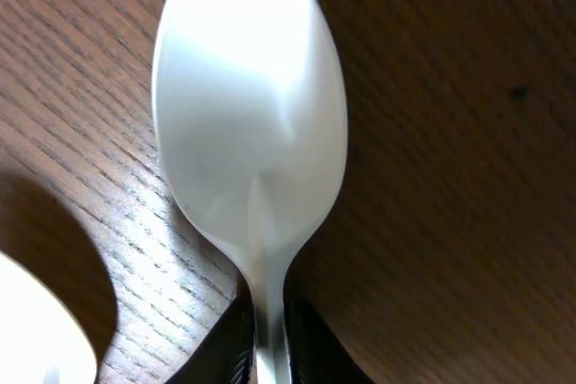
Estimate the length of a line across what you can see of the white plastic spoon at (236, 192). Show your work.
True size ~ 3.8 cm
Edge pixels: (173, 192), (337, 192)
Size in pixels = 337 - 173 = 164 px
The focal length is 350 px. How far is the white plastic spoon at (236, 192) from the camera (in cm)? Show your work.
Distance from the camera = focal length * true size / size in pixels = 350 * 3.8 / 164 = 8.1 cm
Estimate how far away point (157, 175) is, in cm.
8.3
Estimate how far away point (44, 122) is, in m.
0.080
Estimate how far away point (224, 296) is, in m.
0.095
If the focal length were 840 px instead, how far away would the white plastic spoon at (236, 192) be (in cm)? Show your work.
Distance from the camera = focal length * true size / size in pixels = 840 * 3.8 / 164 = 19.5 cm
